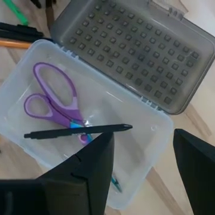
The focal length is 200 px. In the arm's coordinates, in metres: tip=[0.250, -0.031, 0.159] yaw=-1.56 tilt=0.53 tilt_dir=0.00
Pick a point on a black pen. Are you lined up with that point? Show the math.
Black pen: pixel (77, 131)
Spot straight below the gripper: (137, 141)
Gap right in the image ≈ -0.082 m
Gap up in the image ≈ 0.013 m
Image right, in the arm's axes = (cos(yaw), sin(yaw)) = (cos(-1.56), sin(-1.56)) = (0.011, -1.000)
Image up, in the arm's axes = (-sin(yaw), cos(yaw)) = (1.000, 0.011)
Move = gap right × image right + gap up × image up = -0.082 × (0.011, -1.000) + 0.013 × (1.000, 0.011) = (0.012, 0.082) m
Target = tip + move = (0.250, -0.031) + (0.012, 0.082) = (0.262, 0.051) m
Length of the move = √(0.012² + 0.082²) = 0.083 m
Lined up (within 0.02 m)? 0.083 ≥ 0.02, so no
